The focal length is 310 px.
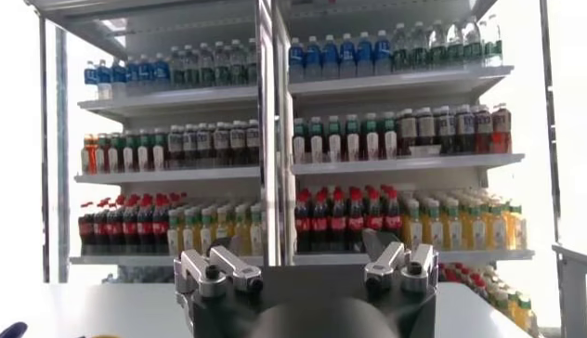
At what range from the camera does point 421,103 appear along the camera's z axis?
4.905ft

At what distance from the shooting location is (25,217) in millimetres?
2168

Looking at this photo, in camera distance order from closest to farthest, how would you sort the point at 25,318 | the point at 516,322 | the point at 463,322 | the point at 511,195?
the point at 463,322, the point at 25,318, the point at 516,322, the point at 511,195

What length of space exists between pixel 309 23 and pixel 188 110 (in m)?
0.767

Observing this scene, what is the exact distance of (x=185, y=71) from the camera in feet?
4.575

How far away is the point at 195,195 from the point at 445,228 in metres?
1.225

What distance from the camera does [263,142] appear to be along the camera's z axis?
1.127m

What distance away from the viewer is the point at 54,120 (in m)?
2.146

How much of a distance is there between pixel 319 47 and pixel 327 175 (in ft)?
1.993

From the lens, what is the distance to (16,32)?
2.115 meters

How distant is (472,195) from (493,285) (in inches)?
13.76

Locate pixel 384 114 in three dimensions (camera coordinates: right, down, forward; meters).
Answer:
(0.369, -0.221, 1.254)

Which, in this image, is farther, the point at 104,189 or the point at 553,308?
the point at 104,189

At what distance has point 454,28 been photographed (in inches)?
50.29

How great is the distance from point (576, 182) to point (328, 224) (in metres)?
0.842

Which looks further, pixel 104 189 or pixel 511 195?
pixel 104 189

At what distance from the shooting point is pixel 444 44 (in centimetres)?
124.7

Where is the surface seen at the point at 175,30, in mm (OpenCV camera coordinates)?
(-671, -786, 1747)

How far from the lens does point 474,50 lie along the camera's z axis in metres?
1.224

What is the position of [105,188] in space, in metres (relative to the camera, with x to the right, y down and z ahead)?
(-1.155, 0.122, 1.888)

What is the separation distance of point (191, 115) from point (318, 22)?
0.816 m

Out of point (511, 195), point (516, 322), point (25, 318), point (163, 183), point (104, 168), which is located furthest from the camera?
point (163, 183)

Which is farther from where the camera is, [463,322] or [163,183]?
[163,183]
